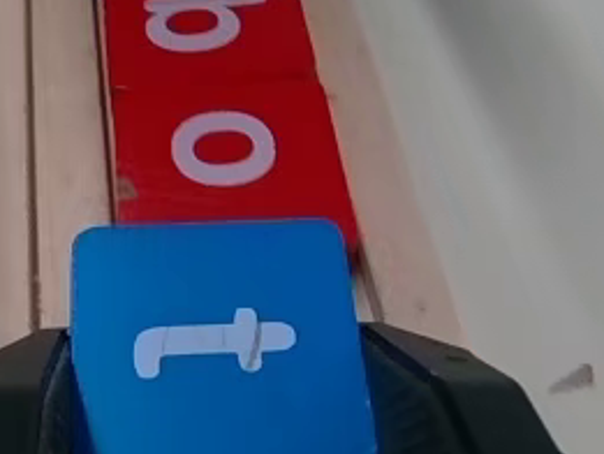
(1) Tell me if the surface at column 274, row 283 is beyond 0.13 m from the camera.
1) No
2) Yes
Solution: 1
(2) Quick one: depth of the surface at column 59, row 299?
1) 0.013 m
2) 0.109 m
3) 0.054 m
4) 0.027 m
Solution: 2
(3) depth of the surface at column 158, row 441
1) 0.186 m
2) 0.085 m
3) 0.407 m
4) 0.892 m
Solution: 2
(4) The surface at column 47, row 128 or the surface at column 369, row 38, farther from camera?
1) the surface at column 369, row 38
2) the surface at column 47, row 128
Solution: 1
